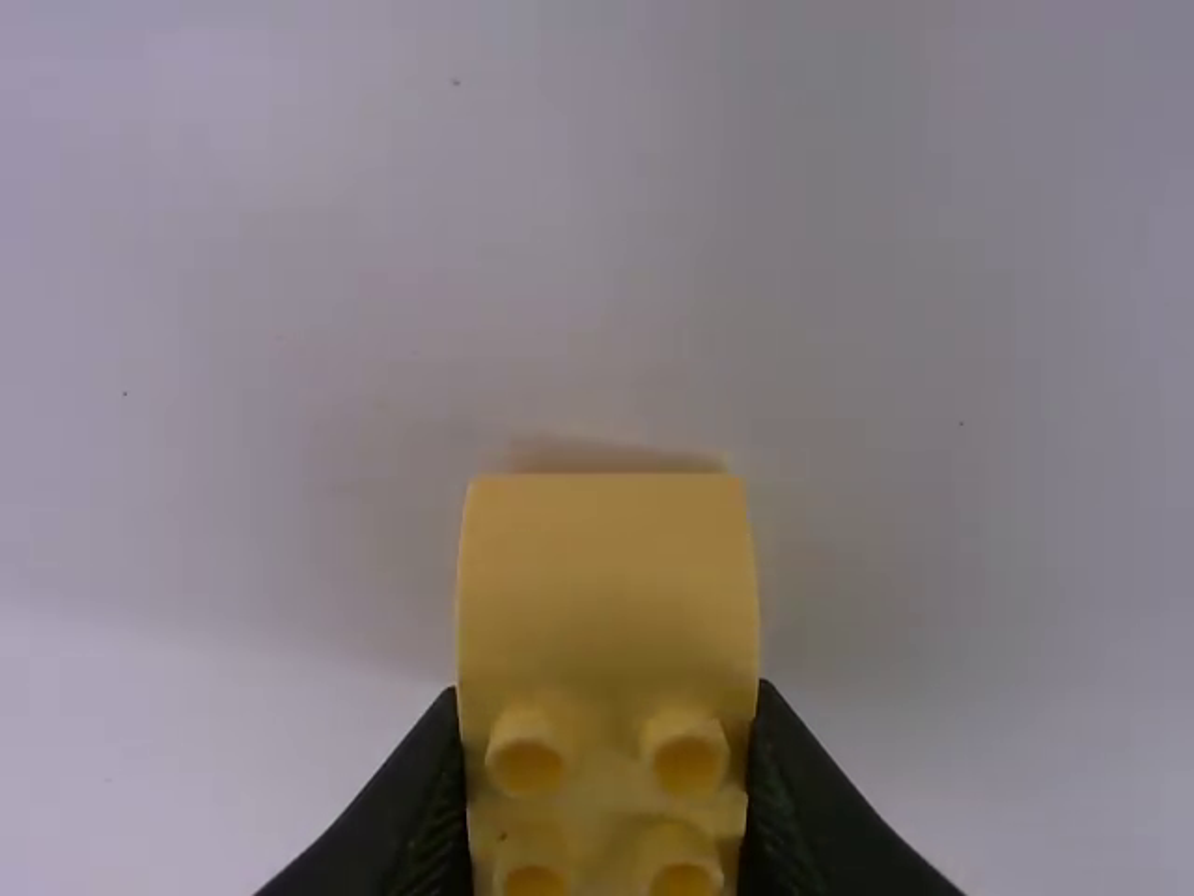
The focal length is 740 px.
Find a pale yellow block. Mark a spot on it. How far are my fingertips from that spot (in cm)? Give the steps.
Where the fingertips would meet: pixel (604, 725), depth ≈ 9.5 cm
Pale yellow block: pixel (607, 602), depth ≈ 7.6 cm
Forward = object depth - fingertip depth = 7.6 - 9.5 = -1.9 cm
Right of the fingertips ≈ 0.0 cm
Down from the fingertips ≈ -2.0 cm
Straight-line distance = sqrt(forward^2 + right^2 + down^2) = sqrt((-1.9)^2 + 0.0^2 + (-2.0)^2) = 2.8 cm
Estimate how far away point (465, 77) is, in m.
0.071
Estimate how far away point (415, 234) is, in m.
0.079
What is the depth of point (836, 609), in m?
0.094
